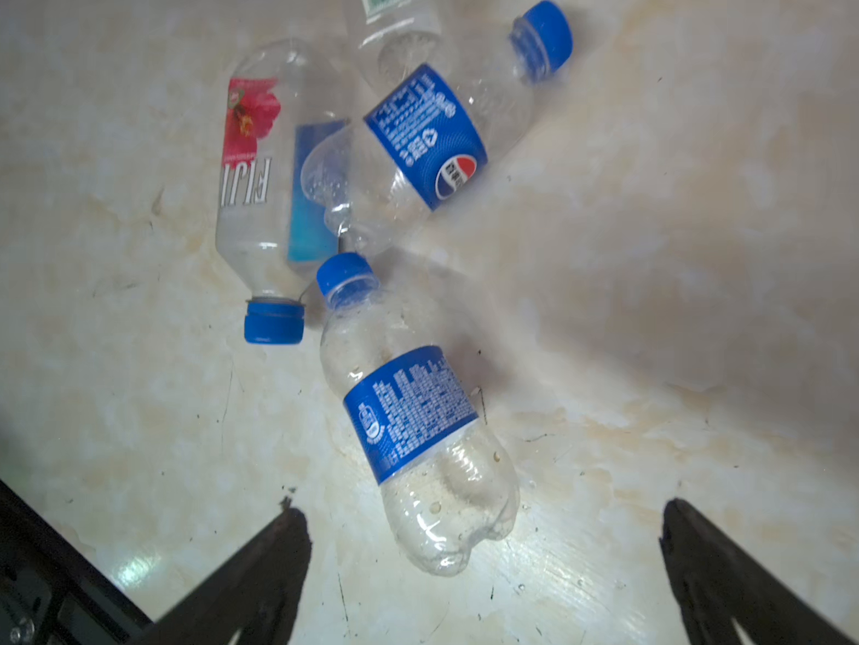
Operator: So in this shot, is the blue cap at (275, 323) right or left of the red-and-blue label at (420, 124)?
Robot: left
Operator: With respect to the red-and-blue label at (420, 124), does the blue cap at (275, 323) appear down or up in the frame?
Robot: down
